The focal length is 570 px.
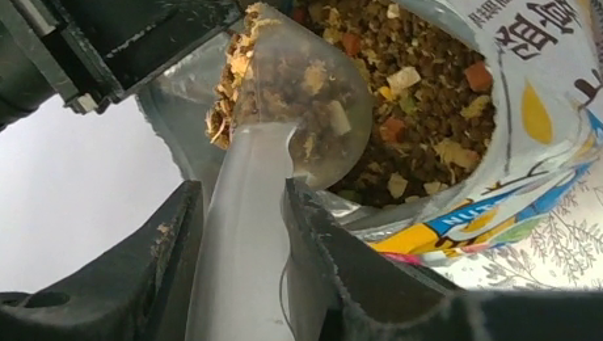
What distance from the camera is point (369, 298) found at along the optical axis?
0.078 meters

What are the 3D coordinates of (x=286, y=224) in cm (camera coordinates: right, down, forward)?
(-0.4, 1.3, 14.0)

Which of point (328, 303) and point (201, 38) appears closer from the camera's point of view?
point (328, 303)

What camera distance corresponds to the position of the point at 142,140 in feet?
2.562

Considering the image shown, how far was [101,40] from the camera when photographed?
0.291 meters

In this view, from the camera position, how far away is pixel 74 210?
76.5 centimetres

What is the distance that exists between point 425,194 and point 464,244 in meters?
0.044

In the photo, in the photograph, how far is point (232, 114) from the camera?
0.614 feet

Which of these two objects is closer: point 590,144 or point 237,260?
point 237,260

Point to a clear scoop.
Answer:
(243,238)

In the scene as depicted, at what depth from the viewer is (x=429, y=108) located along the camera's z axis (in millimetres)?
348

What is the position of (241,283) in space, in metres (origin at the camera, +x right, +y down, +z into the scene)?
(-0.014, 0.025, 0.127)

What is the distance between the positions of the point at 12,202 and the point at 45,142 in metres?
0.092

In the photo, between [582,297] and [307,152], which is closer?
[582,297]

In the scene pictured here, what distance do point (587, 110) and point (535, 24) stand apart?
0.191 ft

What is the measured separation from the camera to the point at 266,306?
12.4cm

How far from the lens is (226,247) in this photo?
5.26 inches
